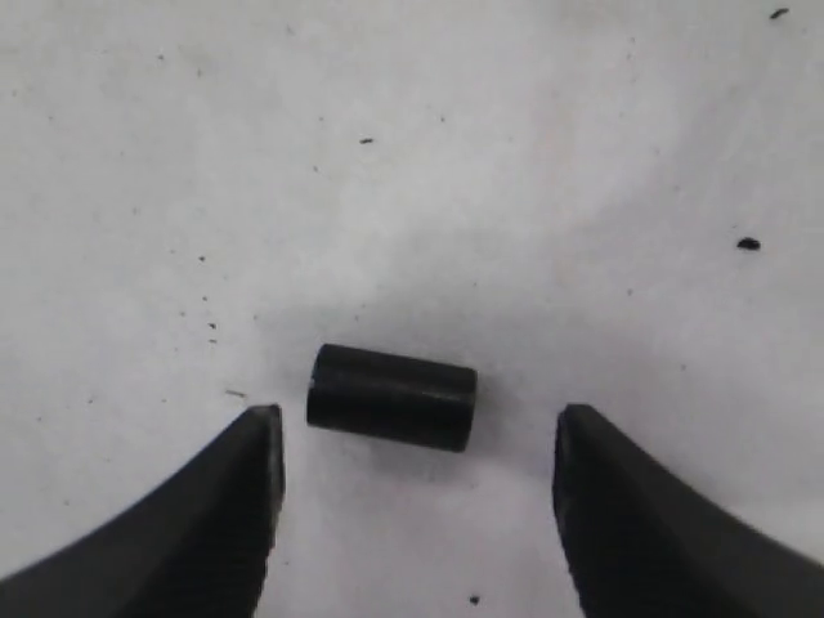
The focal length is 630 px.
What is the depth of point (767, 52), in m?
0.127
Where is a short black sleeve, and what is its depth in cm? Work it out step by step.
Location: (393, 398)
Edges: (311, 382), (473, 412)
Size in the image = sqrt((473 - 311)^2 + (412 - 382)^2) = 165 px
True size ≈ 3.5 cm
Distance = focal length * true size / size in the image = 630 * 3.5 / 165 = 13.4 cm
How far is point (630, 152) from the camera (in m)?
0.132
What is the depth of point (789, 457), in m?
0.143
